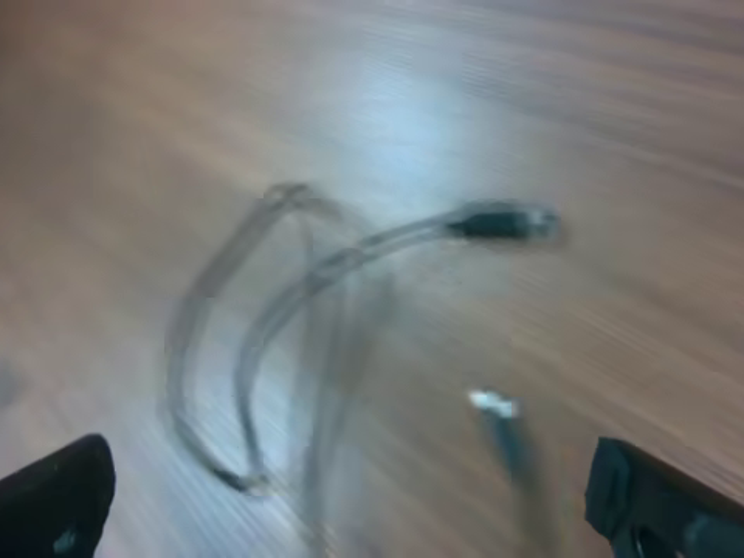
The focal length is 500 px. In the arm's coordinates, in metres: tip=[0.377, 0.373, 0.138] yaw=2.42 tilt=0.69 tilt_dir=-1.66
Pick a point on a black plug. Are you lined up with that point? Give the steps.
Black plug: at (502, 225)
Going straight down, the gripper lands at: (501, 388)
Gap right in the image ≈ 0.003 m
Gap up in the image ≈ 0.074 m
Image right, in the arm's axes = (cos(yaw), sin(yaw)) = (cos(2.42), sin(2.42)) = (-0.751, 0.661)
Image up, in the arm's axes = (-sin(yaw), cos(yaw)) = (-0.661, -0.751)
Move = gap right · image right + gap up · image up = 0.003 · (-0.751, 0.661) + 0.074 · (-0.661, -0.751) = (-0.051, -0.054) m
New position = tip + move = (0.377, 0.373) + (-0.051, -0.054) = (0.326, 0.319) m
Distance to move = √((-0.051)² + (-0.054)²) = 0.074 m
Lined up (within 0.02 m)? 0.074 ≥ 0.02, so no
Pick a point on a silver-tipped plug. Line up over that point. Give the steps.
Silver-tipped plug: at (496, 406)
Going straight down, the gripper lands at: (501, 388)
Gap right in the image ≈ -0.003 m
Gap up in the image ≈ -0.008 m
Image right, in the arm's axes = (cos(yaw), sin(yaw)) = (cos(2.42), sin(2.42)) = (-0.751, 0.661)
Image up, in the arm's axes = (-sin(yaw), cos(yaw)) = (-0.661, -0.751)
Move = gap right · image right + gap up · image up = -0.003 · (-0.751, 0.661) + (-0.008) · (-0.661, -0.751) = (0.008, 0.004) m
New position = tip + move = (0.377, 0.373) + (0.008, 0.004) = (0.385, 0.377) m
Distance to move = √(0.008² + 0.004²) = 0.009 m
Lined up before the move (within 0.02 m)? 0.009 < 0.02, so yes
